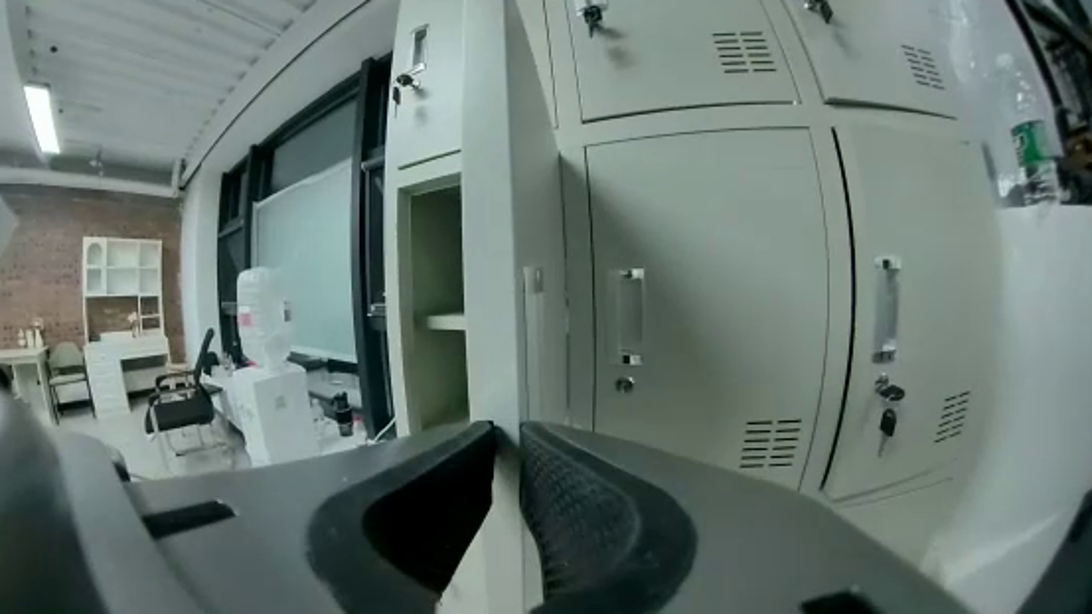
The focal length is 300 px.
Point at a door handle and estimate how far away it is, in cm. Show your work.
Pixel: (628, 281)
Edge pixels: (629, 269), (629, 364)
Apparent size = 364 − 269 = 95 px
True size ≈ 10.6 cm
Distance from the camera = focal length × true size ÷ apparent size = 300 × 10.6 ÷ 95 = 33.5 cm
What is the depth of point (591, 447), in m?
0.090
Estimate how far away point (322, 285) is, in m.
1.784
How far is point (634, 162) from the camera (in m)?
0.306
